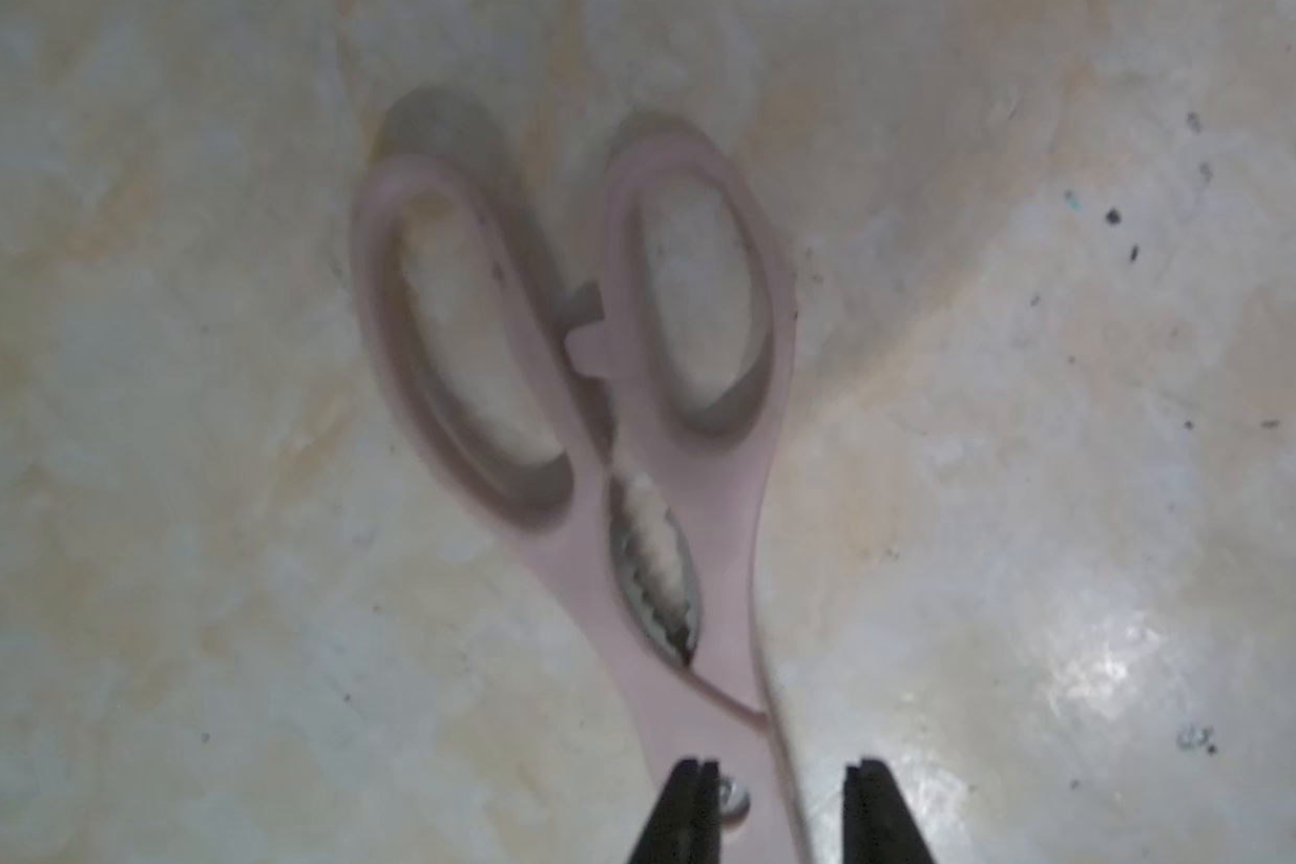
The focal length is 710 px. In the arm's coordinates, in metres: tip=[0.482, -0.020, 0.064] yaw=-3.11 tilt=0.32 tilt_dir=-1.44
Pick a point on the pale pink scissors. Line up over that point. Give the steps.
Pale pink scissors: at (699, 709)
Where the gripper would land: (759, 643)
Gap right in the picture ≈ -0.011 m
Gap up in the picture ≈ -0.012 m
Picture right, in the arm's axes = (cos(yaw), sin(yaw)) = (cos(-3.11), sin(-3.11)) = (-1.000, -0.032)
Picture up, in the arm's axes = (-sin(yaw), cos(yaw)) = (0.032, -1.000)
Move = gap right · picture right + gap up · picture up = -0.011 · (-1.000, -0.032) + (-0.012) · (0.032, -1.000) = (0.011, 0.012) m
Target = tip + move = (0.482, -0.020) + (0.011, 0.012) = (0.493, -0.008) m
Distance to move = √(0.011² + 0.012²) = 0.016 m
Lined up already (within 0.02 m)? 0.016 < 0.02, so yes
